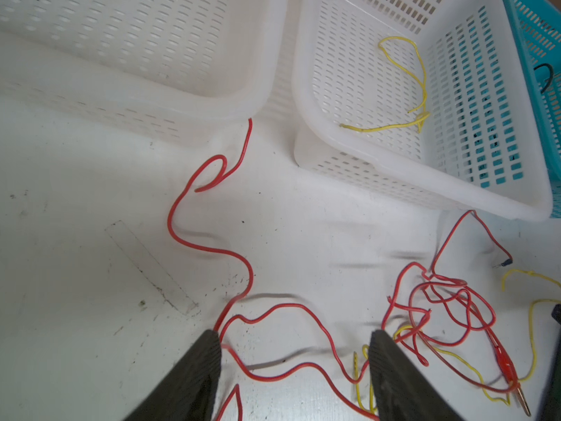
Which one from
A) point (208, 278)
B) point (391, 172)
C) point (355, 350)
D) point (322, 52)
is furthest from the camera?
point (322, 52)

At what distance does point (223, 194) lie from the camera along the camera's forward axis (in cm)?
21.7

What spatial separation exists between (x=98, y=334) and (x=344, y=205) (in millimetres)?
228

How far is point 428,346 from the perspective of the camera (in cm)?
23.9

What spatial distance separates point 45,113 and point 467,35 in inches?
18.86

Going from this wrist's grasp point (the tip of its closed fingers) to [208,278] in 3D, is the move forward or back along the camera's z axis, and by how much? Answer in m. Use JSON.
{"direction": "forward", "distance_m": 0.101}

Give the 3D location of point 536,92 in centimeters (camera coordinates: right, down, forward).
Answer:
(29.9, -12.9, 25.2)

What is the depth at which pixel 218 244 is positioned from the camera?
0.669ft

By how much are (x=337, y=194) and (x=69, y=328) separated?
0.237 metres

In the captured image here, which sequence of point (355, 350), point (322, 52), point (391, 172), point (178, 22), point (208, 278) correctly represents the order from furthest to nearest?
point (322, 52) → point (178, 22) → point (355, 350) → point (208, 278) → point (391, 172)

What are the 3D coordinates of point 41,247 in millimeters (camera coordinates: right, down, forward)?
(-160, 23, 170)

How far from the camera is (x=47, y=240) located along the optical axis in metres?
0.171

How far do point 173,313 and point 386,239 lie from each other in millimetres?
220

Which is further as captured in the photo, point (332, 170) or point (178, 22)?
point (178, 22)

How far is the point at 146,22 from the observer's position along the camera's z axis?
233 mm

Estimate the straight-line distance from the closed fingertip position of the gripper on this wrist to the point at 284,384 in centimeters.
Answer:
12.6

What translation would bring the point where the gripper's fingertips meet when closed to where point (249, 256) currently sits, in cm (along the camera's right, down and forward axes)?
(-3.2, -1.3, 11.5)

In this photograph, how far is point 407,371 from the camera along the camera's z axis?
68mm

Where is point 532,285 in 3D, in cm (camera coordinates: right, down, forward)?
(37.3, 10.4, 32.1)

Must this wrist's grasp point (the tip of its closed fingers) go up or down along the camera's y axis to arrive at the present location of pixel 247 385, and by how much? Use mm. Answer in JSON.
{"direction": "down", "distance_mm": 75}

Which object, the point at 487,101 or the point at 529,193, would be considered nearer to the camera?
the point at 529,193

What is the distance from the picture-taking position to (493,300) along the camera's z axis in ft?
0.946

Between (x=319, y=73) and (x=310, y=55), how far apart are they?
0.155 meters

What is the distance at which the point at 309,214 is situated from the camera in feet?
0.780

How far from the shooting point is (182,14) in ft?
0.810

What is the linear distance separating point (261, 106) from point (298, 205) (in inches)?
4.77
